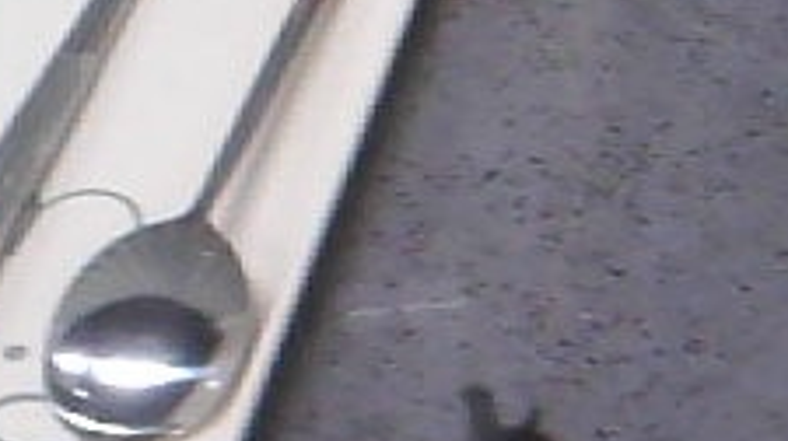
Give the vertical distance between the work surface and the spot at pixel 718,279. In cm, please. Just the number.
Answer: 0.0
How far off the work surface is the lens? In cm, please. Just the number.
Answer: 24.0
